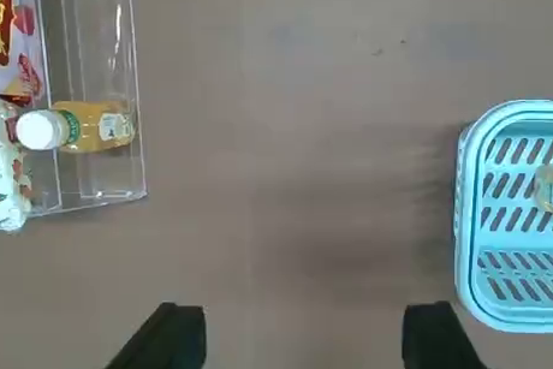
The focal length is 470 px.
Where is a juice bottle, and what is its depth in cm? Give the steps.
Pixel: (77, 125)
Edges: (75, 101), (75, 152)
Span in the image = 152 − 101 = 51 px
Real span ≈ 6.0 cm
Depth = focal length × real span ÷ span in the image = 470 × 6.0 ÷ 51 = 55.3 cm
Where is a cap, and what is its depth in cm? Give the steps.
Pixel: (40, 130)
Edges: (42, 111), (42, 149)
Span in the image = 149 − 111 = 38 px
Real span ≈ 3.9 cm
Depth = focal length × real span ÷ span in the image = 470 × 3.9 ÷ 38 = 48.2 cm
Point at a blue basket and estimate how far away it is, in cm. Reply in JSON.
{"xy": [537, 274], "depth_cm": 55.7}
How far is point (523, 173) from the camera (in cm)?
62.6
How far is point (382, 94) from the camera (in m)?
0.614
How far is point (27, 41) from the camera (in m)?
0.514
